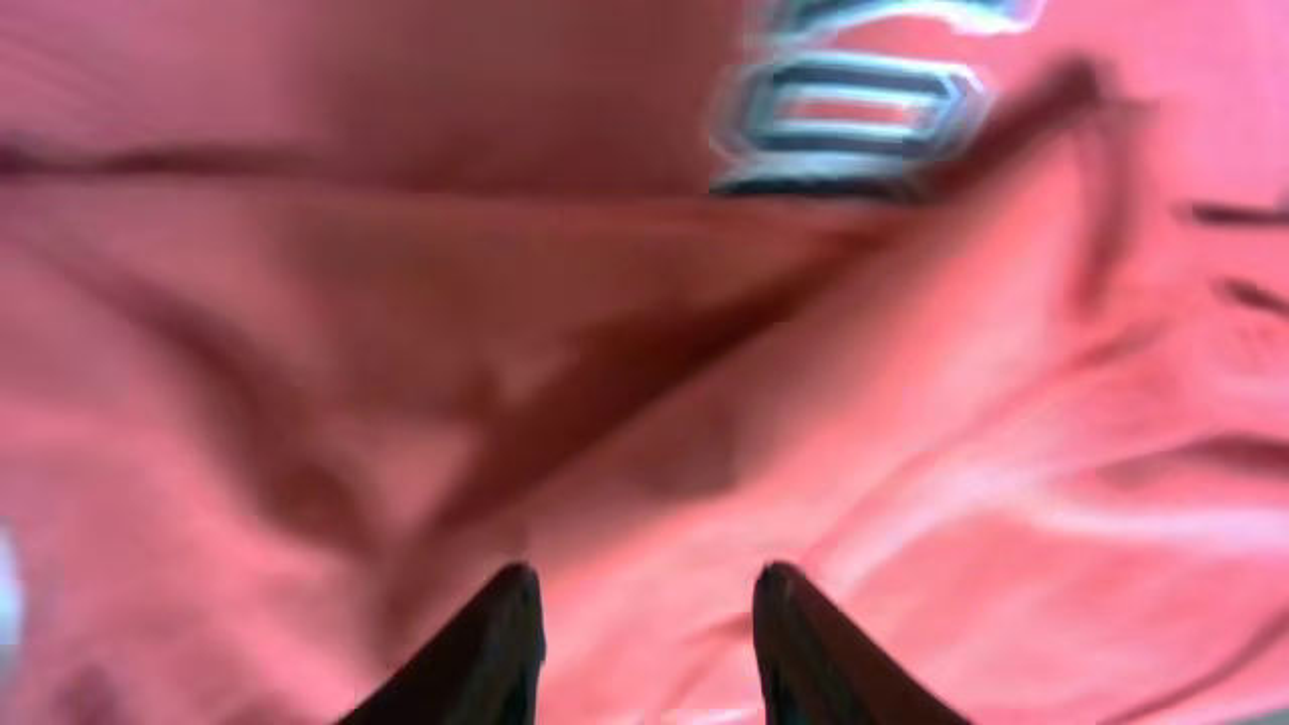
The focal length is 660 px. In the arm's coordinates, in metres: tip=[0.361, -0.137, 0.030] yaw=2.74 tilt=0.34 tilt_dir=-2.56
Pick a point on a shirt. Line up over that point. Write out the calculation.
Shirt: pixel (665, 383)
Spot straight below the gripper: (612, 503)
Error right in the picture ≈ 0.010 m
Error up in the picture ≈ 0.024 m
Picture right, in the arm's axes = (cos(yaw), sin(yaw)) = (cos(2.74), sin(2.74)) = (-0.920, 0.391)
Picture up, in the arm's axes = (-sin(yaw), cos(yaw)) = (-0.391, -0.920)
Move = error right * picture right + error up * picture up = 0.010 * (-0.920, 0.391) + 0.024 * (-0.391, -0.920) = (-0.019, -0.018) m
Goal = tip + move = (0.361, -0.137) + (-0.019, -0.018) = (0.342, -0.155) m
Distance to move = sqrt((-0.019)^2 + (-0.018)^2) = 0.026 m
Lined up before the move (within 0.02 m)? 0.026 >= 0.02, so no
